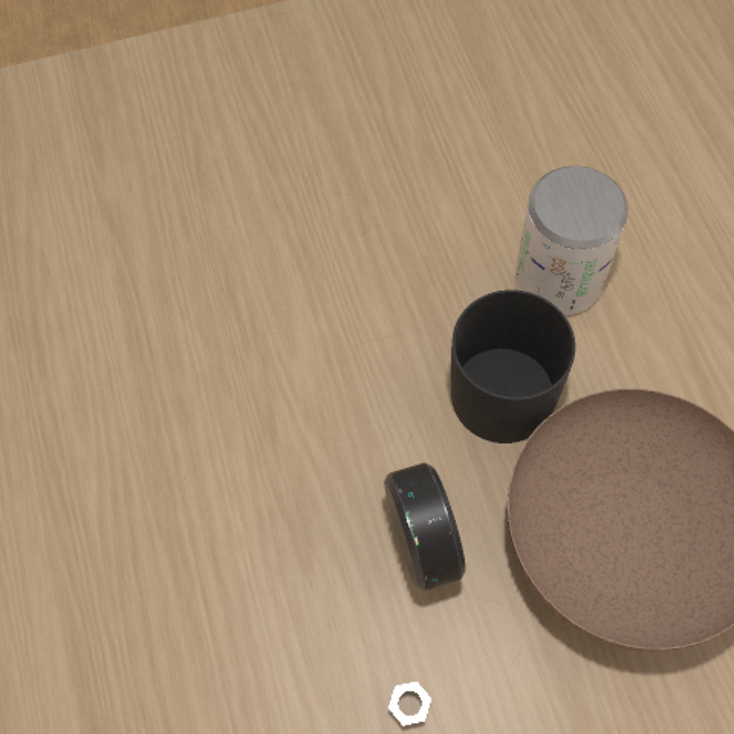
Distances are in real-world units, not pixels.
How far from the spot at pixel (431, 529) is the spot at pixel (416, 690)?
4.5 inches
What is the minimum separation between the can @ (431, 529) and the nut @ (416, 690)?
2.4 inches
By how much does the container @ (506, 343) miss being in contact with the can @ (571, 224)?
1.5 inches
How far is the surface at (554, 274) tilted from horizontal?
90 deg
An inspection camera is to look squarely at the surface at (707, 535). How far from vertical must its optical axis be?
29 deg
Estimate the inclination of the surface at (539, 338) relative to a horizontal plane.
88 deg
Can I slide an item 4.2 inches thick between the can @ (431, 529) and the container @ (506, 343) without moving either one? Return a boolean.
False
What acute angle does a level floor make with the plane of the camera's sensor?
26 deg
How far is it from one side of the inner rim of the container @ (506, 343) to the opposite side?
3.3 inches
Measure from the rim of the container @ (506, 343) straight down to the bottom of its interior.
3.4 inches
